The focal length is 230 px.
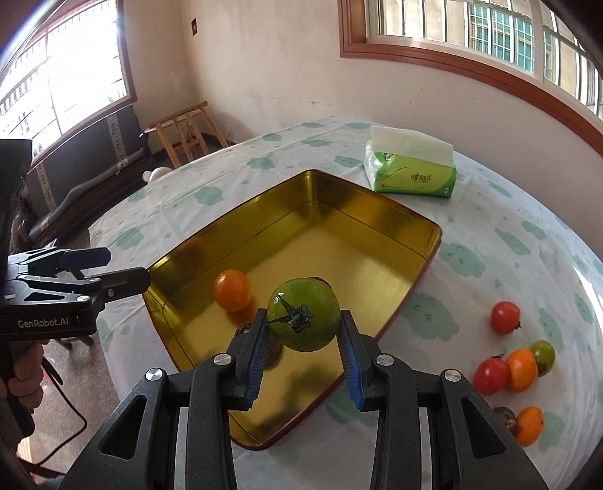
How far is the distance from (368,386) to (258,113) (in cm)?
170.0

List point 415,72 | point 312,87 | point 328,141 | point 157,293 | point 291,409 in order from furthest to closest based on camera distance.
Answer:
point 312,87 > point 415,72 > point 328,141 > point 157,293 > point 291,409

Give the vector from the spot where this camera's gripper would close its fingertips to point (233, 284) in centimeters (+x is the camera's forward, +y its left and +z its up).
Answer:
(5.6, 5.8, 1.3)

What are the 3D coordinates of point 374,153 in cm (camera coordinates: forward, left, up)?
(30.3, -10.4, 14.8)

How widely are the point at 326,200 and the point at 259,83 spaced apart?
4.623 feet

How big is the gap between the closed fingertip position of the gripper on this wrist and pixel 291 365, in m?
0.06

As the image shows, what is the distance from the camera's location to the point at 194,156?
122.0 cm

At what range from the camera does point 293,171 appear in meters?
0.38

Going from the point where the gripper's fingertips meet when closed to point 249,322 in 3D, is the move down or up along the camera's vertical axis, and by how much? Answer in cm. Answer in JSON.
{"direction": "down", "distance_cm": 2.2}

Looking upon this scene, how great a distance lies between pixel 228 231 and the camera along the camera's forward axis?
0.761ft

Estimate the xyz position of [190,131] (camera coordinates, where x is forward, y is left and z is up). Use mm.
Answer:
(1148, 683, 754)

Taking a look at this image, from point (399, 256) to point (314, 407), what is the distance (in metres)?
0.18

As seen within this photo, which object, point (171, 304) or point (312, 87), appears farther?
point (312, 87)

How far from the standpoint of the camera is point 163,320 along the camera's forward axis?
18.9cm

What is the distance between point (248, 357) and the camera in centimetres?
7.9

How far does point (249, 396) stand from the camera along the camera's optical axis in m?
0.07

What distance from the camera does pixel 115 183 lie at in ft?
4.91

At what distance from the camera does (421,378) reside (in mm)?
68

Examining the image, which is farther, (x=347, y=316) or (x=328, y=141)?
(x=328, y=141)

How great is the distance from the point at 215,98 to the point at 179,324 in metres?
2.33

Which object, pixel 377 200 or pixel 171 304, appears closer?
pixel 171 304

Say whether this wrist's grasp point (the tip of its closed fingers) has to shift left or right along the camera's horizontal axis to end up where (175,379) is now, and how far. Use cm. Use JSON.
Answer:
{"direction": "left", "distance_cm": 4.8}

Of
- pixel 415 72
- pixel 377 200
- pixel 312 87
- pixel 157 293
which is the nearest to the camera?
pixel 157 293

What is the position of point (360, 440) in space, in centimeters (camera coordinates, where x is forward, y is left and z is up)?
(12.1, -4.1, -13.0)

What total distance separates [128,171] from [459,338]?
2349 millimetres

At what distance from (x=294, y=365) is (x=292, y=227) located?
160mm

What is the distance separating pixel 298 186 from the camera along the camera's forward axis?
273 mm
